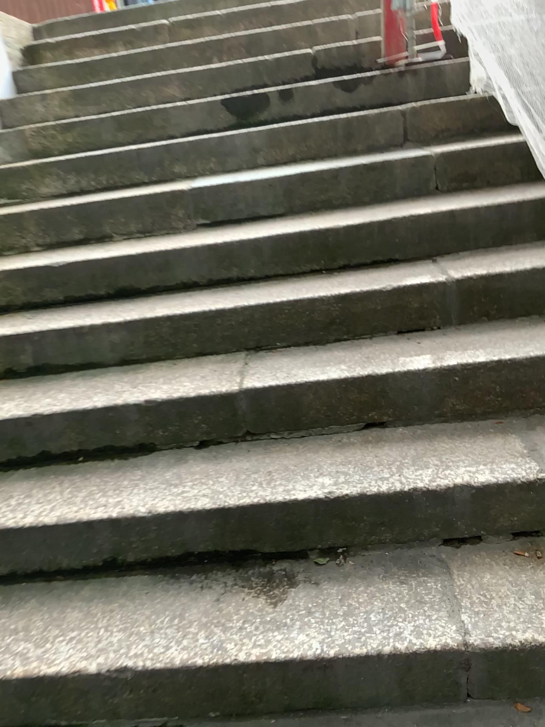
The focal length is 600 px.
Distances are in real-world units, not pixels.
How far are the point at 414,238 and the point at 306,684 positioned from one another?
1579 mm

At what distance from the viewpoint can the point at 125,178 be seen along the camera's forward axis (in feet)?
9.66

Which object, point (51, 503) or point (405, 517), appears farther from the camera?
point (51, 503)

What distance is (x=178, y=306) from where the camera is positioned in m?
2.21

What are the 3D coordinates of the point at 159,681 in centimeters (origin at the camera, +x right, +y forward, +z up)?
(-26, 138, -74)

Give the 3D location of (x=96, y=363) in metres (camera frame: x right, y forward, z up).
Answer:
(-0.63, 2.18, -0.03)

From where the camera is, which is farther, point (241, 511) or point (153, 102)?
point (153, 102)

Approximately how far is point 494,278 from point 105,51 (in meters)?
3.25

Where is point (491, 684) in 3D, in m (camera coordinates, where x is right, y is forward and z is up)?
(0.48, 1.32, -0.72)

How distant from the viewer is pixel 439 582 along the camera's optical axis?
1.48 m

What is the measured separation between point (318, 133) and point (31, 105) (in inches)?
73.1

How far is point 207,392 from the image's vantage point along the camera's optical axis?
1884 mm

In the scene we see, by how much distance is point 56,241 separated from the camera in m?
2.69

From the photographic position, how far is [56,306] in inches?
95.6

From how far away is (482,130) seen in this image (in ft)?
9.00

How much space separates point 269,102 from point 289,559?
254cm

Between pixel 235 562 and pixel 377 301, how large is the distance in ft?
3.16

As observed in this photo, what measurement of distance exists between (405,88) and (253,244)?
1.46m

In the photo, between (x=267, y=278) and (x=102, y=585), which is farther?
(x=267, y=278)

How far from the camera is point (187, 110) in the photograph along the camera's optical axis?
331 centimetres

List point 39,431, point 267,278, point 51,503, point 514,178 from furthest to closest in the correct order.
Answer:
point 514,178
point 267,278
point 39,431
point 51,503

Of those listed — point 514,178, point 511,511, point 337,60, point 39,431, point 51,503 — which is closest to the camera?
point 511,511

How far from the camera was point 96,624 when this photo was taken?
1.50 meters
